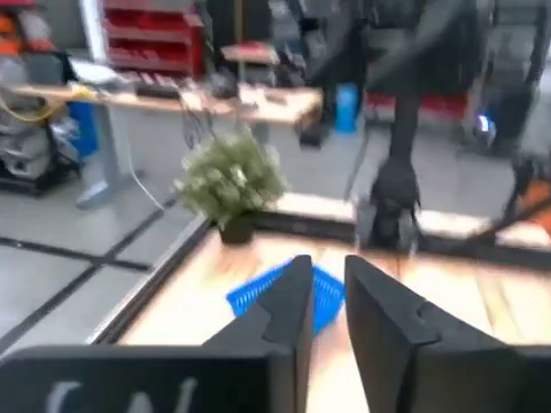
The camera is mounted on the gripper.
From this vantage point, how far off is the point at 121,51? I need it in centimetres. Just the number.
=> 477.4
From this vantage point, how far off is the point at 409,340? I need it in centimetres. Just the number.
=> 5.9
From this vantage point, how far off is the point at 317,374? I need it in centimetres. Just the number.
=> 48.2
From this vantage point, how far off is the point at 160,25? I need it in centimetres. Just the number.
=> 452.4
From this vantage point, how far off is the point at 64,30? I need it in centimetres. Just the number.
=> 516.1
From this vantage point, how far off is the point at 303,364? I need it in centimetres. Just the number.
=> 7.3
